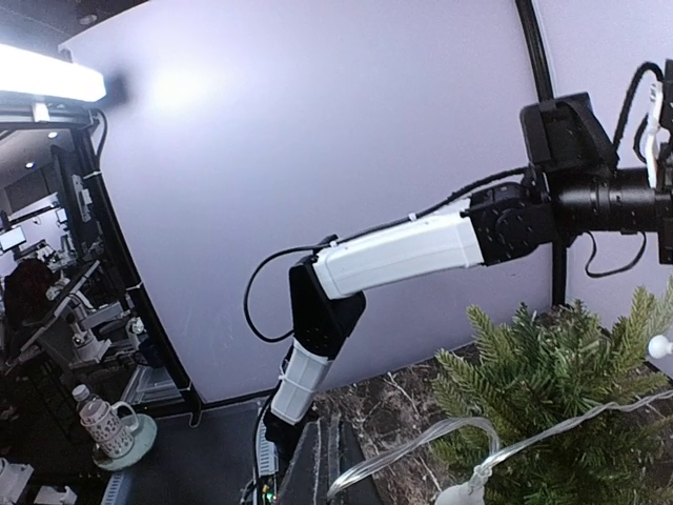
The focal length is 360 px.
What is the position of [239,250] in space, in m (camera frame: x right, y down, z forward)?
(-0.179, -0.005, 0.725)

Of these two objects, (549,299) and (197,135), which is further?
(549,299)

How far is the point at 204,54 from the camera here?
1.939 ft

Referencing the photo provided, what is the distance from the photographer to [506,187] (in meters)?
0.30

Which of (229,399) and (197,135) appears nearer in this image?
(197,135)

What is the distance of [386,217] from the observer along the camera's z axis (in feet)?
2.45

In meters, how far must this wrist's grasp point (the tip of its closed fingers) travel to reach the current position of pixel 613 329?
0.24

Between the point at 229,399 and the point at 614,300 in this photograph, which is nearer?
the point at 614,300

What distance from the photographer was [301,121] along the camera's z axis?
66.1 cm

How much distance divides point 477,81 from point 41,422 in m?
3.19

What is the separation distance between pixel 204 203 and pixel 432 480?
0.66 meters

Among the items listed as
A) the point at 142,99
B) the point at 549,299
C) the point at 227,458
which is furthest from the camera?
the point at 549,299

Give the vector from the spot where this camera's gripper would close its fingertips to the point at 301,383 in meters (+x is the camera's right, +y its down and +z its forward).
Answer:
(-0.038, 0.139, 0.412)

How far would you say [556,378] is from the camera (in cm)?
20.9

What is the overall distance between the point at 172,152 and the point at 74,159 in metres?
0.22

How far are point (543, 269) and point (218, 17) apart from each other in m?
0.97

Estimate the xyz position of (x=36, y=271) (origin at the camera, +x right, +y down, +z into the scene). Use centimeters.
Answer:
(-129.8, 8.3, 124.7)

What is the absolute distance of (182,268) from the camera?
2.359 ft

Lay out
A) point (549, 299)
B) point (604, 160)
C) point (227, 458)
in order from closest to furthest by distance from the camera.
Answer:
1. point (604, 160)
2. point (227, 458)
3. point (549, 299)

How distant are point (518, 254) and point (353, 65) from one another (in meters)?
0.52

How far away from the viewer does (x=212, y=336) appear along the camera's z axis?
0.78 meters

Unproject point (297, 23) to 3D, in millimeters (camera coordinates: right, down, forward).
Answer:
(-57, -442, 597)

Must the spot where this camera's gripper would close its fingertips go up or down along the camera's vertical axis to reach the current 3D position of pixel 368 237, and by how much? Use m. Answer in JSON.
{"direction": "up", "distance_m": 0.069}

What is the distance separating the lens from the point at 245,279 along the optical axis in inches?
29.36

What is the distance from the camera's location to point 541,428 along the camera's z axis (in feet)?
0.67

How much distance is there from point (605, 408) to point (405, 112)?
2.086 feet

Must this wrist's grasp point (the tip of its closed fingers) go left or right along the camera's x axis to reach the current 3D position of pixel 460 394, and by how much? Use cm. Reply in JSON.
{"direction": "right", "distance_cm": 12.3}
